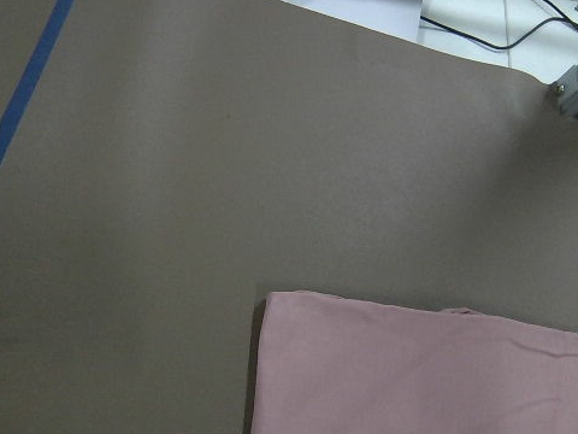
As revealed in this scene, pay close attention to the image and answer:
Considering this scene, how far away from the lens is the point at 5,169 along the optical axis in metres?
0.304

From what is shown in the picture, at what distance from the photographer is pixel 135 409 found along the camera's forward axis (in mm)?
269

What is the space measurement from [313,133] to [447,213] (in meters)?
0.104

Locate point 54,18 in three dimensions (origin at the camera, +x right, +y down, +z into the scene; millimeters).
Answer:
(-151, -128, 357)

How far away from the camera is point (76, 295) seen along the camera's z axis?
28.5 cm

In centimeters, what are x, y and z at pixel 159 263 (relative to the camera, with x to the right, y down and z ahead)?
(-7.1, 2.6, 30.5)

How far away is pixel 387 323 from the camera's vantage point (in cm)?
32.7

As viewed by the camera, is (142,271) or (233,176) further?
(233,176)

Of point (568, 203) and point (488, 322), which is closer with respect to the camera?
point (488, 322)

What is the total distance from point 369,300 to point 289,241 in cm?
5.8

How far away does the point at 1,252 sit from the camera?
0.283m

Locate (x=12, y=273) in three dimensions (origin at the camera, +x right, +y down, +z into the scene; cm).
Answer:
(-14.2, 2.9, 28.1)

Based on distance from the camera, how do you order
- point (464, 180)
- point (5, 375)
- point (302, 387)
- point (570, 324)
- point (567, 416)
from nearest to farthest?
point (5, 375)
point (302, 387)
point (567, 416)
point (570, 324)
point (464, 180)

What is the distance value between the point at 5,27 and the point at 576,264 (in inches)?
15.88

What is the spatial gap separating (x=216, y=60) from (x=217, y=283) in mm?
159

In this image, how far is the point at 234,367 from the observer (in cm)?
29.2

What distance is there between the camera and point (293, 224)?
0.340 m

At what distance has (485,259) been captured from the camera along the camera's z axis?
14.53 inches

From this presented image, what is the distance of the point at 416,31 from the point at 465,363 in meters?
0.383

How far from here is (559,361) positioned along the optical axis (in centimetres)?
34.9

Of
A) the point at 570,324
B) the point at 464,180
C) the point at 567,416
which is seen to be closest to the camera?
the point at 567,416

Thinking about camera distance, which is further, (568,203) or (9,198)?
(568,203)

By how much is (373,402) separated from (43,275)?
0.616ft
